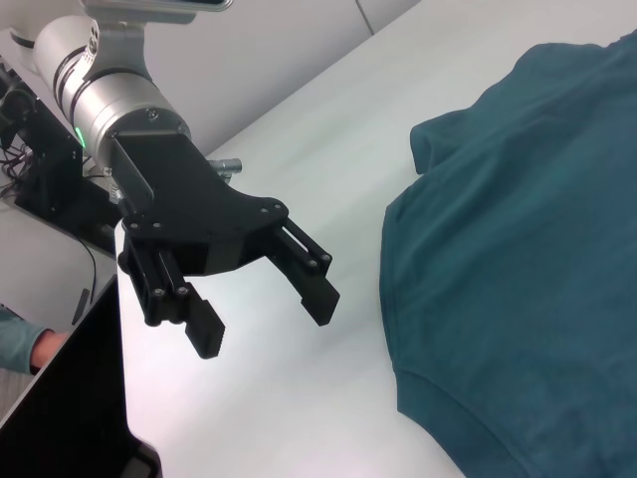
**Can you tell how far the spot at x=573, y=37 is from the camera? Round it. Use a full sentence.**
In camera coordinates, the spot at x=573, y=37 has a depth of 52 cm.

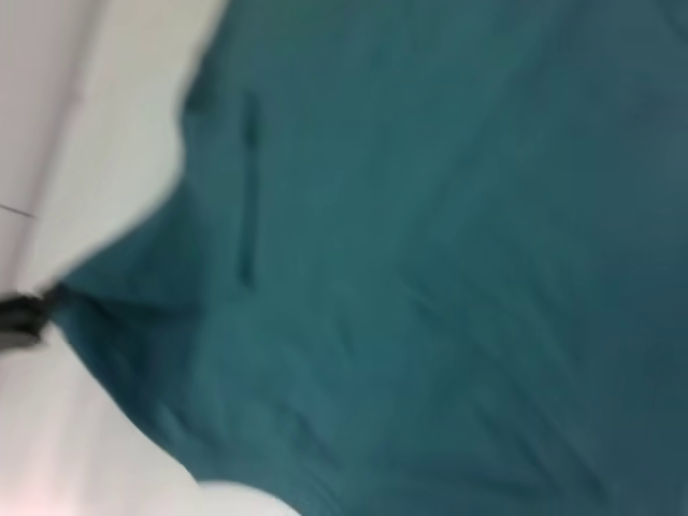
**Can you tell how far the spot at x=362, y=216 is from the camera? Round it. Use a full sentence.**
In camera coordinates, the spot at x=362, y=216 has a depth of 42 cm.

